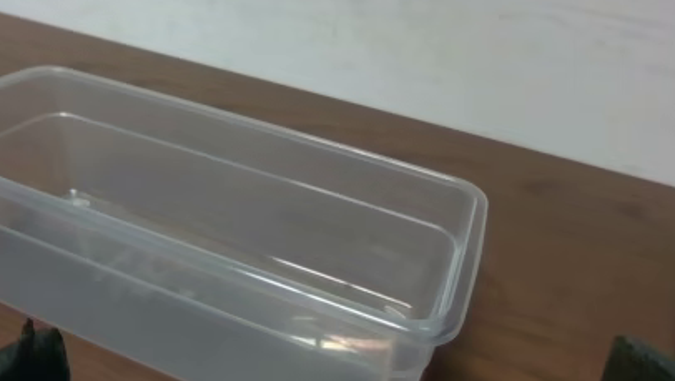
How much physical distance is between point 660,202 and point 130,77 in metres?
0.582

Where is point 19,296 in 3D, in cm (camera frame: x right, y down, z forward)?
(-18.2, 6.1, 30.6)

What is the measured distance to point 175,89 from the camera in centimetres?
60.8

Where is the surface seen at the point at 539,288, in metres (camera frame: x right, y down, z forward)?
(0.146, 0.071, 0.392)

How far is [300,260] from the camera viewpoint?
1.235 ft

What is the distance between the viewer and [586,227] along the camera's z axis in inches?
18.50

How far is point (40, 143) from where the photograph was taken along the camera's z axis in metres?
0.375

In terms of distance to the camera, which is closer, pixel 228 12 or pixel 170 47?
pixel 228 12

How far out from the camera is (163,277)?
25.6 centimetres

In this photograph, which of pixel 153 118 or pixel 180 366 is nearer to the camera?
pixel 180 366

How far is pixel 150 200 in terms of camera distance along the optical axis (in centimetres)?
39.1

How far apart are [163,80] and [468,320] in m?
0.446

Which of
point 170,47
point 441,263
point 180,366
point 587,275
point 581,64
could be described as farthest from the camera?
point 170,47

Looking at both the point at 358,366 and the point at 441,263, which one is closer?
the point at 358,366

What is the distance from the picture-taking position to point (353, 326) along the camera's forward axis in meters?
0.228

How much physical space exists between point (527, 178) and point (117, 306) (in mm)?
403

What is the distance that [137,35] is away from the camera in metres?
0.703

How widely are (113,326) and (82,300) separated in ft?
0.073

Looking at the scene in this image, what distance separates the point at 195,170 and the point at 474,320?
0.211 meters

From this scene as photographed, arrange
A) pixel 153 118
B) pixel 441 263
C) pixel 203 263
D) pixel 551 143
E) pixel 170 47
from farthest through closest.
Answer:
1. pixel 170 47
2. pixel 551 143
3. pixel 153 118
4. pixel 441 263
5. pixel 203 263

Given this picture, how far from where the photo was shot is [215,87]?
62.7 centimetres

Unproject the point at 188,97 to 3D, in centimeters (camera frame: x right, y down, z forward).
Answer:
(-16.6, -10.4, 59.7)

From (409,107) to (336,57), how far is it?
0.102 m
